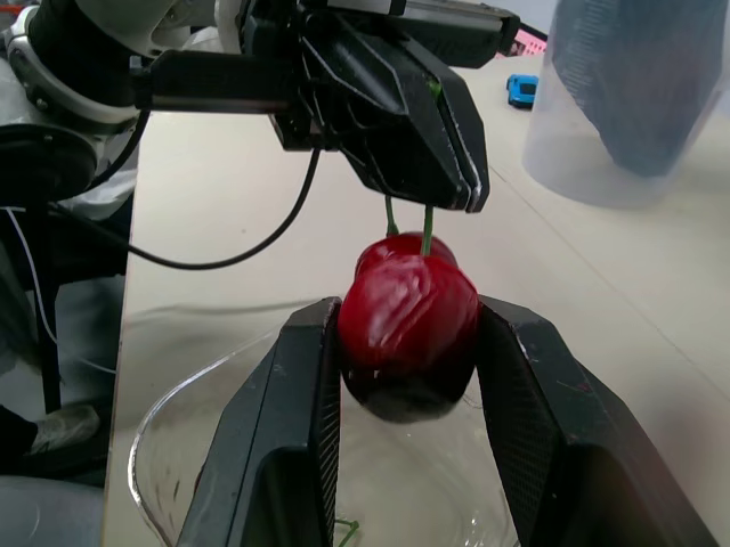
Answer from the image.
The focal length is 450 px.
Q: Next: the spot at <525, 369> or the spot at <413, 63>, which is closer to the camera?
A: I'd say the spot at <525, 369>.
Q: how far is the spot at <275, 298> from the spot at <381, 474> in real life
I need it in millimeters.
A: Straight line: 159 mm.
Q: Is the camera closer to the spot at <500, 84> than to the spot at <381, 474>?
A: no
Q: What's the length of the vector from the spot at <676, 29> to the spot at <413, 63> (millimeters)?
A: Close to 382 mm.
